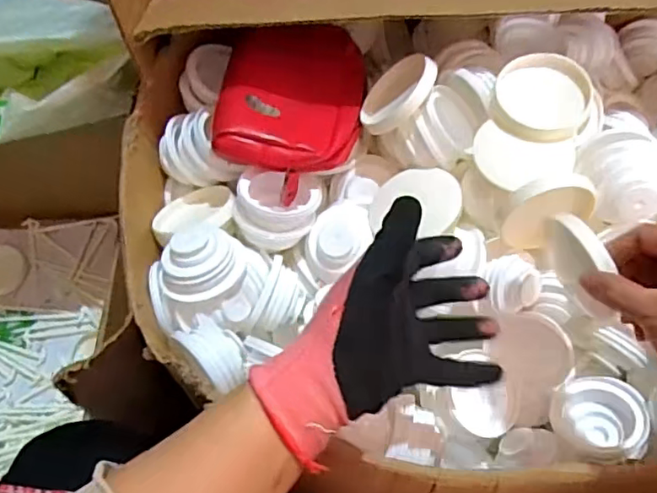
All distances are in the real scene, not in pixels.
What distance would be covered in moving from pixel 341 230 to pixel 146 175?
0.196 m

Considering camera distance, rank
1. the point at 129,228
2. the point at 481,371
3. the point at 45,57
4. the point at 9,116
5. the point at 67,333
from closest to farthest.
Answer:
the point at 481,371 → the point at 129,228 → the point at 9,116 → the point at 67,333 → the point at 45,57

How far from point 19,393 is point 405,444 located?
1.984 ft

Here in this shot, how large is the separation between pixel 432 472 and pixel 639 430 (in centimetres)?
19.5

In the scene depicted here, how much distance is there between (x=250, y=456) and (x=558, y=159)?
1.110 ft

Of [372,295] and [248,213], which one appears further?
[248,213]

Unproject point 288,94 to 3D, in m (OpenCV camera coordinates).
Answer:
(-0.038, -0.142, 0.536)

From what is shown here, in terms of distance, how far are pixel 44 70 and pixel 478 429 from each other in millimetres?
961

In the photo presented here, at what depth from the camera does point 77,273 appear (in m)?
0.859

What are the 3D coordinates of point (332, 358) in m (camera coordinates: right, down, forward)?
(0.002, 0.062, 0.316)

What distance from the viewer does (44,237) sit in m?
0.872

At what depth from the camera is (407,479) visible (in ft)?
1.295

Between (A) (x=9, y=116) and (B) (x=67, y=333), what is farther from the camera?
(B) (x=67, y=333)

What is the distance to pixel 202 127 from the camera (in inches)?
21.22

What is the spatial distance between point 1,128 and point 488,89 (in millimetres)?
516

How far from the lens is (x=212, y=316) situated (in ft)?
1.542

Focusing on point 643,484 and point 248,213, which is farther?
point 248,213

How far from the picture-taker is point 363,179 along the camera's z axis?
1.773 ft

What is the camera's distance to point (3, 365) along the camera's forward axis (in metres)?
0.813

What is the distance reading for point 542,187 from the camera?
44.1 cm

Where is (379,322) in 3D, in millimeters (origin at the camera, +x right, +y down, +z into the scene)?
(30, 44, 332)

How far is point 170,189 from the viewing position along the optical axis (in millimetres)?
578

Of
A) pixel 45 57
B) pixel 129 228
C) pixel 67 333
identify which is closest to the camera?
pixel 129 228
